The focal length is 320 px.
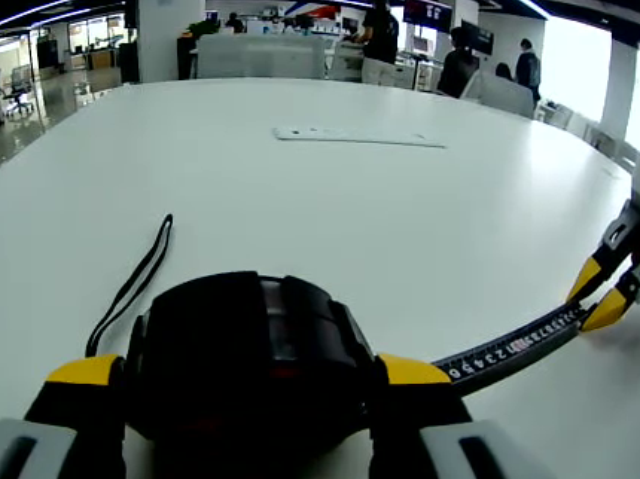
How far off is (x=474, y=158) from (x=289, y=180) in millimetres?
343

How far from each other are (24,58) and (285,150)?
6.511 m

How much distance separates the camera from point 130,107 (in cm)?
53.4

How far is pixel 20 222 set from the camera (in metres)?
0.200

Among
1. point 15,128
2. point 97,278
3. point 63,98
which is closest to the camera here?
point 97,278

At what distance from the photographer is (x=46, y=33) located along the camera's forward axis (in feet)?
10.405

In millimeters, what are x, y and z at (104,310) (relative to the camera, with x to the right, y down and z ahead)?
(-130, 47, 158)

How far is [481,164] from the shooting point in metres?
0.464

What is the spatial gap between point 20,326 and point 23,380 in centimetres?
4.3

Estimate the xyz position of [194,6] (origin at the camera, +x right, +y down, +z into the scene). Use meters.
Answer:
(-1.804, -3.653, 3.620)

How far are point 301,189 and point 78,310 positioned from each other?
229 millimetres

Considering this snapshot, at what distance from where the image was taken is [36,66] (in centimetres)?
326.7

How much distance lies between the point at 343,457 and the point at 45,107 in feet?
17.178

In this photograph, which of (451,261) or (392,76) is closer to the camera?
(451,261)

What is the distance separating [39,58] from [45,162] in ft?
20.966

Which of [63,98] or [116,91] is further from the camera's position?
[63,98]

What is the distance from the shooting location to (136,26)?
139.16 inches

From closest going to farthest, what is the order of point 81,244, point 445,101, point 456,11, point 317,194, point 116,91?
1. point 81,244
2. point 317,194
3. point 116,91
4. point 445,101
5. point 456,11

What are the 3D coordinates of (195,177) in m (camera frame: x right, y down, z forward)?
(-0.129, -0.064, 0.306)

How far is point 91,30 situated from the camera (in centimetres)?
364.0

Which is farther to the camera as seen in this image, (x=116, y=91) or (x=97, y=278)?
(x=116, y=91)

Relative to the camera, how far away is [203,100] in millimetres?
596

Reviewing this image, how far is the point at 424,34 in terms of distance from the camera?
3.171 metres
